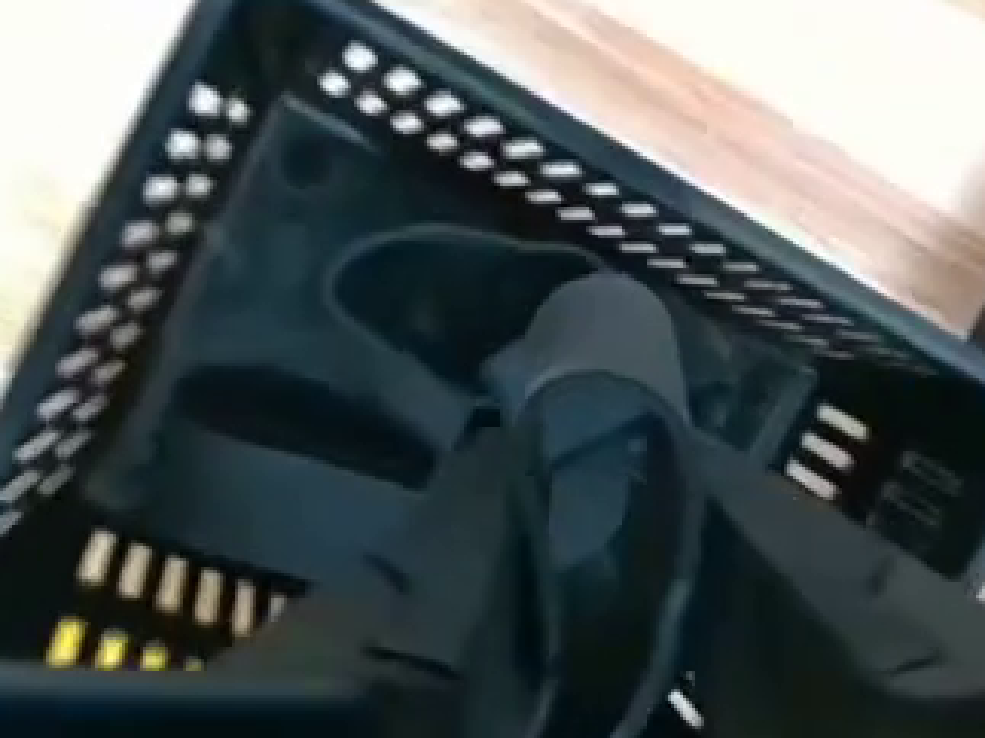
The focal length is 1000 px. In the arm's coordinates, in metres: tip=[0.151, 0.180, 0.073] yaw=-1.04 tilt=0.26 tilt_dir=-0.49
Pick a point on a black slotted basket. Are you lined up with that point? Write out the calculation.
Black slotted basket: pixel (312, 96)
Where the gripper would land: (459, 300)
Gap right in the image ~ -0.025 m
Gap up in the image ~ 0.038 m
Image right, in the arm's axes = (cos(yaw), sin(yaw)) = (cos(-1.04), sin(-1.04)) = (0.506, -0.862)
Image up, in the arm's axes = (-sin(yaw), cos(yaw)) = (0.862, 0.506)
Move = gap right * image right + gap up * image up = -0.025 * (0.506, -0.862) + 0.038 * (0.862, 0.506) = (0.020, 0.041) m
Target = tip + move = (0.151, 0.180) + (0.020, 0.041) = (0.171, 0.221) m
Length of the move = sqrt(0.020**2 + 0.041**2) = 0.046 m
Lined up (within 0.02 m)? 0.046 >= 0.02, so no
